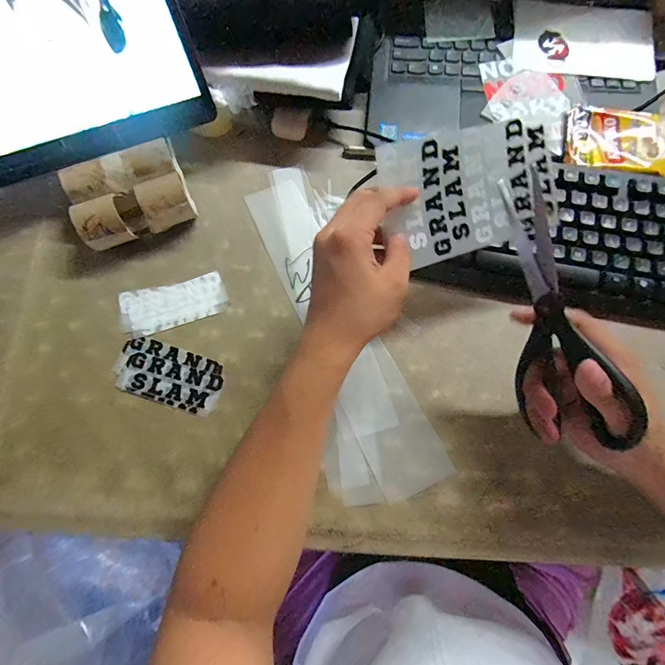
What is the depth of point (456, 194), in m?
0.275
